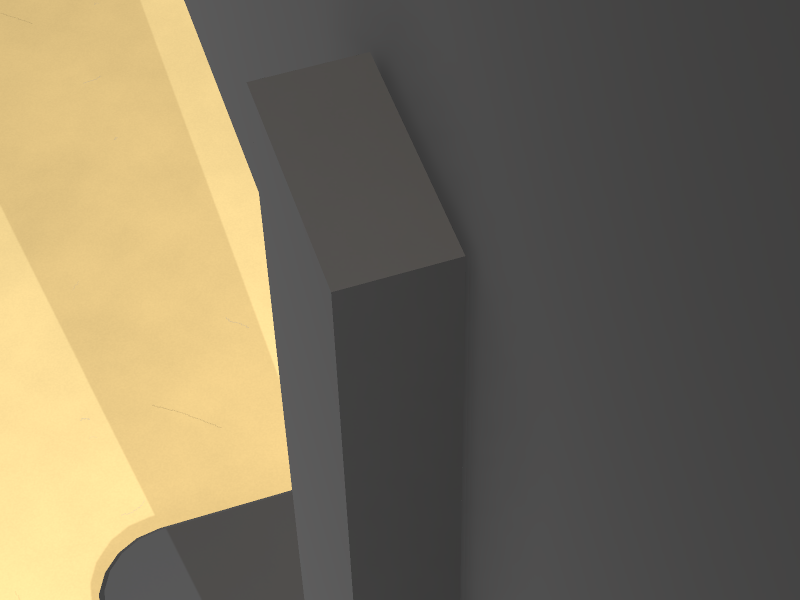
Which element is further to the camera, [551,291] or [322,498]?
[322,498]

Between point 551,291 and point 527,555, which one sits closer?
point 551,291

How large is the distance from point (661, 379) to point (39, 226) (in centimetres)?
49.4

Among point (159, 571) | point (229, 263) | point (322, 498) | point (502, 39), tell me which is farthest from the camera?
point (229, 263)

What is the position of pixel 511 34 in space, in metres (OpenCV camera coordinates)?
(0.016, -0.039, 0.280)

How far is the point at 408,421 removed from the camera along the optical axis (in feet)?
1.22

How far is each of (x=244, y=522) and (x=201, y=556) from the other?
0.060ft

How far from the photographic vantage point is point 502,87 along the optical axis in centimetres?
29.2

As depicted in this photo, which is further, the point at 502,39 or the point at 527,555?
the point at 527,555

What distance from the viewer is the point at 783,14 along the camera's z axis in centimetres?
18.7

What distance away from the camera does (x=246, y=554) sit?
0.61 m

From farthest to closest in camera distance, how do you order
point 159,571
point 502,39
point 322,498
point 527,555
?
point 159,571, point 322,498, point 527,555, point 502,39

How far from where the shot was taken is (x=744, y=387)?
8.83 inches

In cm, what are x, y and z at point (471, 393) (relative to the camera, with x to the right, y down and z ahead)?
(1.4, 1.8, 37.1)

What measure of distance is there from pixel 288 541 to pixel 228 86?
147mm

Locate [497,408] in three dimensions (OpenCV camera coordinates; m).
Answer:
(0.018, 0.020, 0.353)

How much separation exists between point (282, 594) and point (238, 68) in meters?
0.17

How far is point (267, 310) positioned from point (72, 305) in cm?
7.1

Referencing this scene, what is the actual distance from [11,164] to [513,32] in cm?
48.8

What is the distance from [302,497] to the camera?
1.512 ft

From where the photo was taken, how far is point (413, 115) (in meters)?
0.36

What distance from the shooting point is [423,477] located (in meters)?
0.39

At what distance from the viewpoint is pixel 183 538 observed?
24.34 inches
